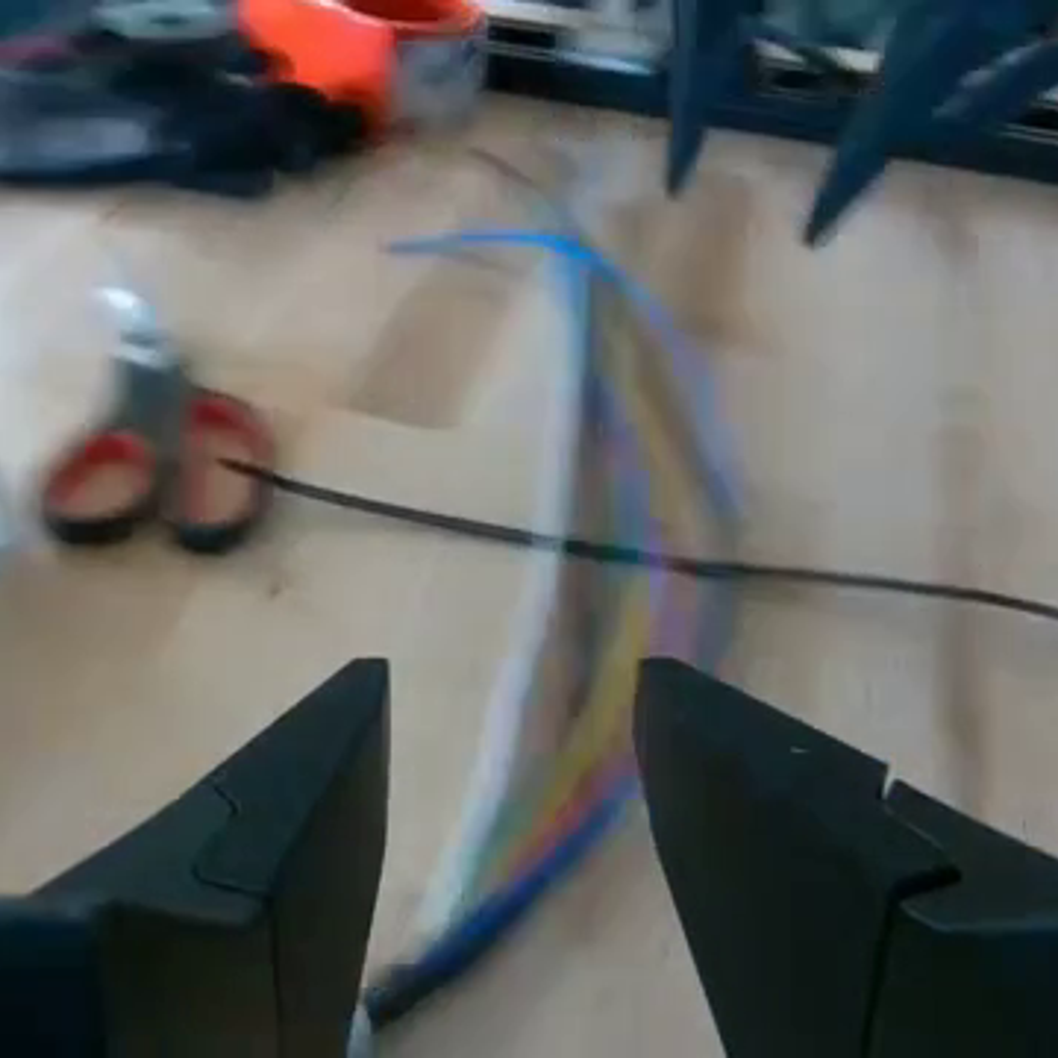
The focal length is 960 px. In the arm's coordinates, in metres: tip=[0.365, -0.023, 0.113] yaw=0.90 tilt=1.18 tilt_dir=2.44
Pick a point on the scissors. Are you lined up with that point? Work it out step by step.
Scissors: pixel (142, 471)
Where the gripper would land if it went straight down: below the image
Error right in the image ≈ -0.094 m
Error up in the image ≈ 0.173 m
Image right, in the arm's axes = (cos(yaw), sin(yaw)) = (cos(0.90), sin(0.90)) = (0.622, 0.783)
Image up, in the arm's axes = (-sin(yaw), cos(yaw)) = (-0.783, 0.622)
Move = error right × image right + error up × image up = -0.094 × (0.622, 0.783) + 0.173 × (-0.783, 0.622) = (-0.194, 0.034) m
Goal = tip + move = (0.365, -0.023) + (-0.194, 0.034) = (0.171, 0.011) m
Length of the move = √((-0.194)² + 0.034²) = 0.197 m
Lined up (within 0.02 m)? 0.197 ≥ 0.02, so no
